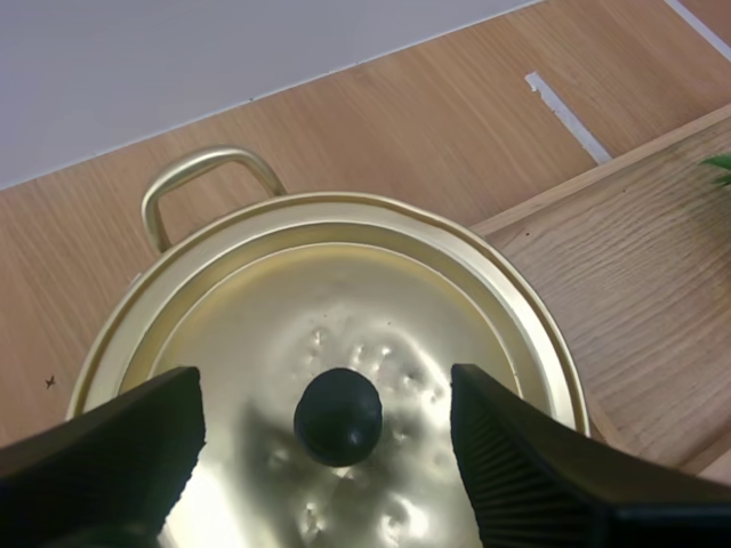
If you measured from the camera, would the lid or the knob be closer? Format: JSON
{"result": "knob"}
The knob — how wide is it in reality, in mm? Format: JSON
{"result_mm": 25}
Kindly provide the distance between the lid located at (388, 303) and the knob located at (337, 416). Give it in mm. Format: JSON
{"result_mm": 53}
